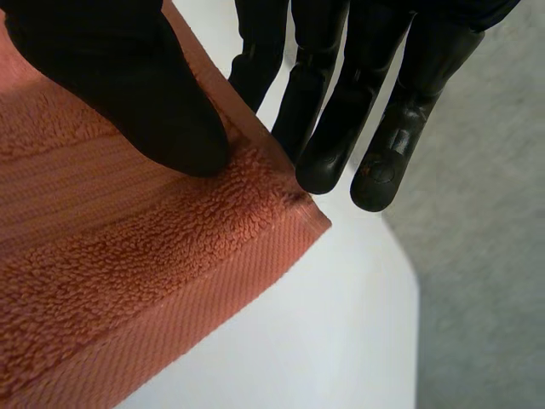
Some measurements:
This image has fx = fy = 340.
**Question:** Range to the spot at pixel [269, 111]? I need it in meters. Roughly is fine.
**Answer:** 0.44 meters

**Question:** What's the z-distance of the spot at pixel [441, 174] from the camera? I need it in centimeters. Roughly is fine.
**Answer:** 53 centimeters

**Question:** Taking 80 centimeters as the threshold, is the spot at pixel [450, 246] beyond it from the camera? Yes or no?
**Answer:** No

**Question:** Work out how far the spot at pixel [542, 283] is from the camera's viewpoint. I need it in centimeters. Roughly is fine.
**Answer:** 53 centimeters

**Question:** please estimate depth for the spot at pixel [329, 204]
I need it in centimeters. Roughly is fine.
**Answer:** 42 centimeters

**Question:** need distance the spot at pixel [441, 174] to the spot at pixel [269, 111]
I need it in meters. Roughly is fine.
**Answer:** 0.30 meters

